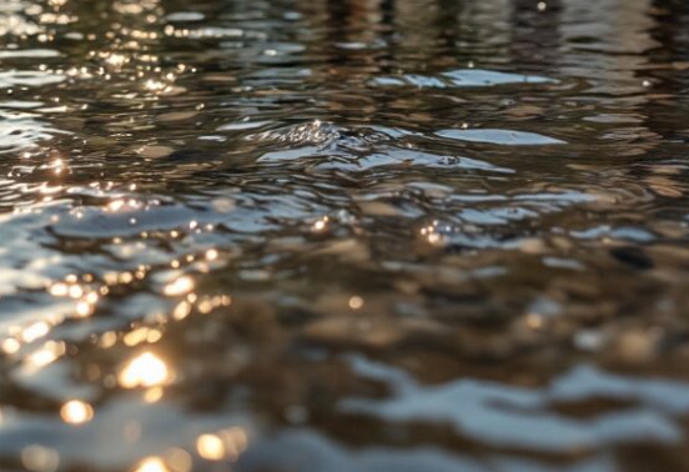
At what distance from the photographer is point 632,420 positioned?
110 centimetres

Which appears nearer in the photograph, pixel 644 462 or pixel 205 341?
pixel 644 462

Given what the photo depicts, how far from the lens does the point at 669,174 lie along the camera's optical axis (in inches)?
85.3

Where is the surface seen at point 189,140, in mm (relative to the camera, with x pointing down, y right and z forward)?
(-195, -317, 2626)

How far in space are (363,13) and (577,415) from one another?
5763mm

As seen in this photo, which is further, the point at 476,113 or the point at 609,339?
the point at 476,113

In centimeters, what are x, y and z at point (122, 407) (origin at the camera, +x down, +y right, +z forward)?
(15, -19, 113)

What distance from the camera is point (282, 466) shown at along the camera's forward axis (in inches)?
39.6

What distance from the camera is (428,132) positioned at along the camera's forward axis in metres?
2.65

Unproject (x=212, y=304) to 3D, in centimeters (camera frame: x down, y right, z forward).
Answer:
(8, -15, 143)

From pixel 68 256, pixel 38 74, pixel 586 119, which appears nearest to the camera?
pixel 68 256

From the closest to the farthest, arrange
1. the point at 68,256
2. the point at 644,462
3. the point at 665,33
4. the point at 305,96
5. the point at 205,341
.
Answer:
the point at 644,462 → the point at 205,341 → the point at 68,256 → the point at 305,96 → the point at 665,33

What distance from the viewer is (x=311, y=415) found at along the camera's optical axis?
3.64ft

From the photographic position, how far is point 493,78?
3632 millimetres

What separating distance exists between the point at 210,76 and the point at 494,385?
2.83 m

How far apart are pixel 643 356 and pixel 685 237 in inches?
19.4

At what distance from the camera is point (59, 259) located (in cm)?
163

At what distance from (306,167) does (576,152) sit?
51 centimetres

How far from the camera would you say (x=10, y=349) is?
1.29 m

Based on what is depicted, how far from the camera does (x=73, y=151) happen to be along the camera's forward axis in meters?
2.48

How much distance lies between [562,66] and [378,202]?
2112mm

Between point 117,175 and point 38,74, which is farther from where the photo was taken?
point 38,74

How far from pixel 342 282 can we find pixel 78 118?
164 centimetres
